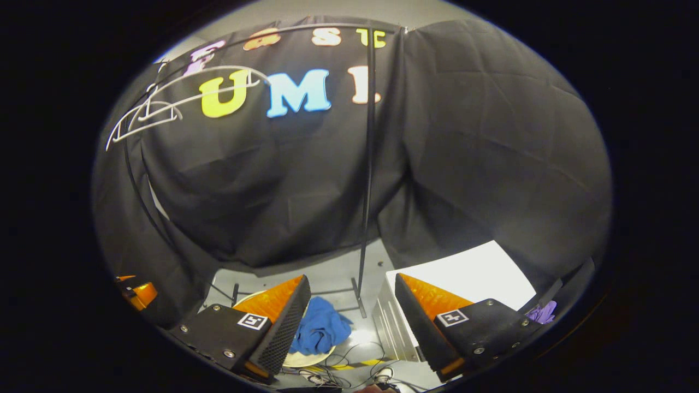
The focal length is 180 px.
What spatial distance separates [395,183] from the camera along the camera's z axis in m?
1.124

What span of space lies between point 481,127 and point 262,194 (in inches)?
44.58

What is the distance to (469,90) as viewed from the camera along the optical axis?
45.4cm

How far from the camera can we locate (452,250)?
76.2 centimetres

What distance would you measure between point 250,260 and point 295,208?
601 mm

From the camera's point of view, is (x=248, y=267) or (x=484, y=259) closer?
(x=484, y=259)

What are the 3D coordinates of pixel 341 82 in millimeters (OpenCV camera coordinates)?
(-57, -731, 750)

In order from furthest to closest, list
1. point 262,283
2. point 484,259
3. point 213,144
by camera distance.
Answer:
point 262,283 → point 213,144 → point 484,259

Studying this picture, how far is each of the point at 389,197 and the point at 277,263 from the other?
100.8 cm

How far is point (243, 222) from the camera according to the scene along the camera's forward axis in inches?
36.88

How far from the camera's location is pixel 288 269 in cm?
115.7

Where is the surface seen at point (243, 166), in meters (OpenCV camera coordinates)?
(-0.581, -0.207, 0.801)

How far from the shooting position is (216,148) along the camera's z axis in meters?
0.681

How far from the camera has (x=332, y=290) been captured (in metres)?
1.026

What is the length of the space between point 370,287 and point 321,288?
0.329m

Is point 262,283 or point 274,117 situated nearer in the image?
point 274,117

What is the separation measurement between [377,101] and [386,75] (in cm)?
22.1

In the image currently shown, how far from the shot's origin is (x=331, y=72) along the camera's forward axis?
0.702 m

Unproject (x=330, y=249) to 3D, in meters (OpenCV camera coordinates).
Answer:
(-0.161, 0.415, 1.268)

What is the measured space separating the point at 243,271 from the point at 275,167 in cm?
99.7

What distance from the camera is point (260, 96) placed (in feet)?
2.156

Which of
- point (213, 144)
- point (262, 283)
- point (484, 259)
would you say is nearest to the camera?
point (484, 259)

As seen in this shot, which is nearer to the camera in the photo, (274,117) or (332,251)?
(274,117)
